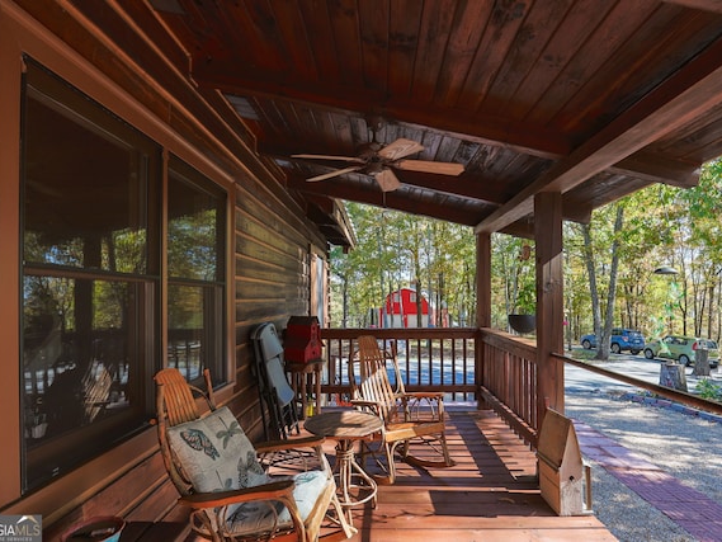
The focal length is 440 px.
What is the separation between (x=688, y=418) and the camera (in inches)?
316

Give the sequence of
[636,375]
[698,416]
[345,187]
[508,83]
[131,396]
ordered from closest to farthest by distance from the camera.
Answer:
[131,396], [508,83], [345,187], [698,416], [636,375]

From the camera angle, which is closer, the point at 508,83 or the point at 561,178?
the point at 508,83

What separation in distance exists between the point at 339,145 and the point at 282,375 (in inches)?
89.0

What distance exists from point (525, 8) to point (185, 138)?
183 cm

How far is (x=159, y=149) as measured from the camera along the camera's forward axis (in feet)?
7.21

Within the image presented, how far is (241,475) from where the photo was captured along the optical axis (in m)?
2.10

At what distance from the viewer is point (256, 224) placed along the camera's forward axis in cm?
407

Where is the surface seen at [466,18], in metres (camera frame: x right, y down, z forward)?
(0.48, -1.16, 2.02)

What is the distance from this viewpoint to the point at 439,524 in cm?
276

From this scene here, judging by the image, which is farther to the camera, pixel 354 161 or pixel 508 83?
pixel 354 161

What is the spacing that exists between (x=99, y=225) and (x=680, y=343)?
17.5m

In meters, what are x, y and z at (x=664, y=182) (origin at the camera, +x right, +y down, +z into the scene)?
(2.18, -0.64, 3.15)

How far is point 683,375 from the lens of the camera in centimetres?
949

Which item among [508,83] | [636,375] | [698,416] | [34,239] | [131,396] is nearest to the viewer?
[34,239]

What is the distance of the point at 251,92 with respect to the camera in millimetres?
2838

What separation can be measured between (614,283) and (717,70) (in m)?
14.3

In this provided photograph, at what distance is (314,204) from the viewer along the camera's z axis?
702 cm

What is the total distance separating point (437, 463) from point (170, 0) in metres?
3.68

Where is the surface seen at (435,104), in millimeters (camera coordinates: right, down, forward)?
(510, -1129, 2997)

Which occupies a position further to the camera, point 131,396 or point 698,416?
point 698,416

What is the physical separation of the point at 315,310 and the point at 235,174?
516 centimetres

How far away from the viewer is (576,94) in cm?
256
